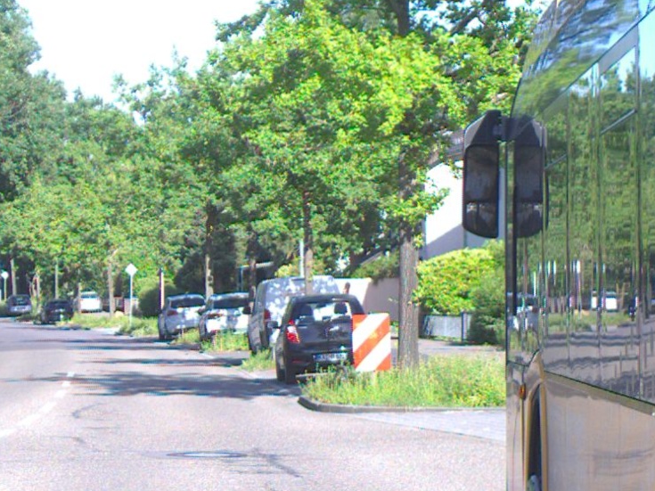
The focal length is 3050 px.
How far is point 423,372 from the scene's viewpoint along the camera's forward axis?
41.2 meters

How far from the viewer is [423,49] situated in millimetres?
40238

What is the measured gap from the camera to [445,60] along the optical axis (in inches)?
1578

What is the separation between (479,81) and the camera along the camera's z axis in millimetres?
41788

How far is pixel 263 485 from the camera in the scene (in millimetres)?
24817
